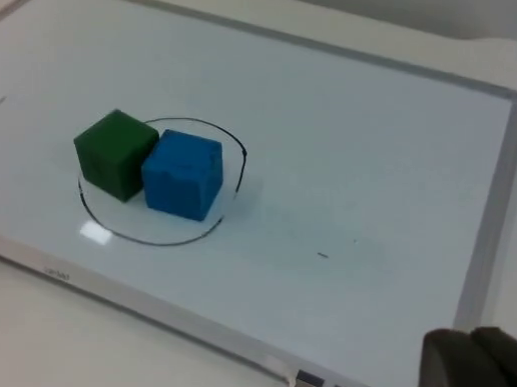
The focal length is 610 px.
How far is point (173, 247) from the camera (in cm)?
47.8
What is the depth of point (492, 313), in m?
0.445
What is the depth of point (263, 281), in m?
0.456
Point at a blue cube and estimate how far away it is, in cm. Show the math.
Pixel: (183, 167)
Opposite edges: (171, 213), (193, 135)
Apparent span = sqrt((193 - 171)**2 + (213 - 135)**2) = 81 px
True span ~ 6.6 cm
Depth = focal length * true span / apparent span = 610 * 6.6 / 81 = 49.7 cm
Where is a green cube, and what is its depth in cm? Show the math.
Pixel: (114, 149)
Opposite edges: (97, 185), (132, 118)
Apparent span = sqrt((132 - 97)**2 + (185 - 118)**2) = 76 px
True span ~ 6.3 cm
Depth = focal length * true span / apparent span = 610 * 6.3 / 76 = 50.6 cm
